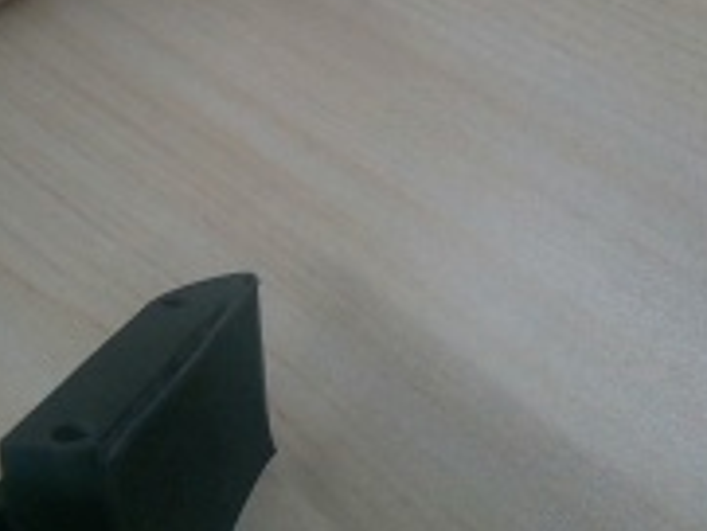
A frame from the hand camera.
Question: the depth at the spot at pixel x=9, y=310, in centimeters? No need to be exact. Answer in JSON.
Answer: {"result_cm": 14}

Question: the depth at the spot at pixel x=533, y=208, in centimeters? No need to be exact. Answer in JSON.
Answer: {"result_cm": 12}

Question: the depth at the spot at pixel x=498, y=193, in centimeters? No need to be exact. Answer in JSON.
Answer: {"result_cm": 12}

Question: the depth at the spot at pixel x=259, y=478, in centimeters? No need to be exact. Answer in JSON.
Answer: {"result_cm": 12}

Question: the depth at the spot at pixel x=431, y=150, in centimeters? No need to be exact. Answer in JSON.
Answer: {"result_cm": 13}

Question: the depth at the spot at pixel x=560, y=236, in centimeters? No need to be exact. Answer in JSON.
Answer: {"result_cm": 12}

